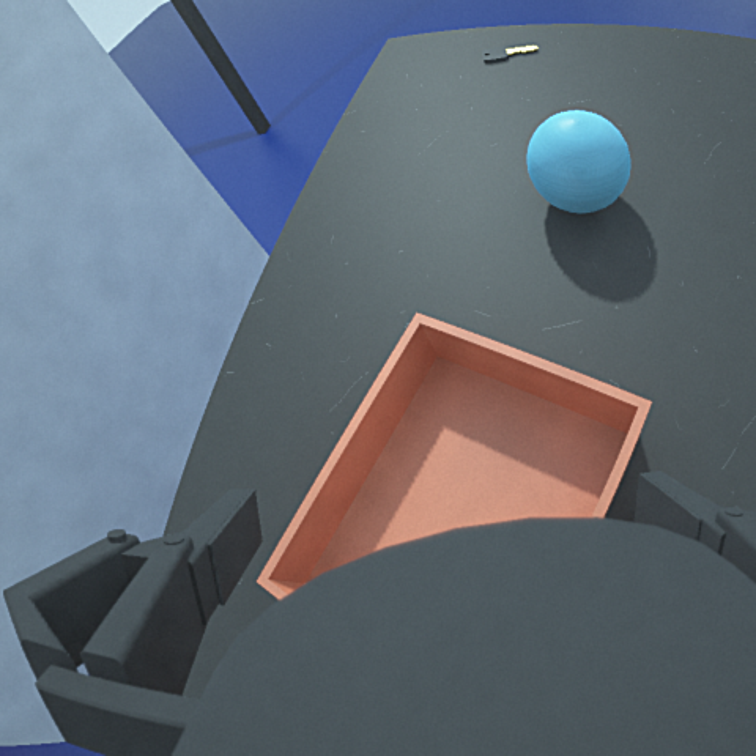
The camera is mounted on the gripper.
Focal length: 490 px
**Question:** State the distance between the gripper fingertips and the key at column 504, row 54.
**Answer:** Around 34.3 cm to the key at column 504, row 54.

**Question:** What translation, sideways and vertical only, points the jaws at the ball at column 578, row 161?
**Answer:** Adjust 6.3 cm right and 12.3 cm up.

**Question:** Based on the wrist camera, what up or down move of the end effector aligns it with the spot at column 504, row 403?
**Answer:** Estimate: 1.6 cm up.

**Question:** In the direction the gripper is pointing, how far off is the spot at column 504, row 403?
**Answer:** The spot at column 504, row 403 is 7.3 cm ahead.

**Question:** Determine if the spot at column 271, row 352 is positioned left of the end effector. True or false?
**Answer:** true

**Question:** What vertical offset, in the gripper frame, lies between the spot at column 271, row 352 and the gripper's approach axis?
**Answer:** A correction of 3.3 cm up.

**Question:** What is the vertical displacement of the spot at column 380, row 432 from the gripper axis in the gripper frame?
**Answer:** 0.5 cm up relative to the gripper axis.

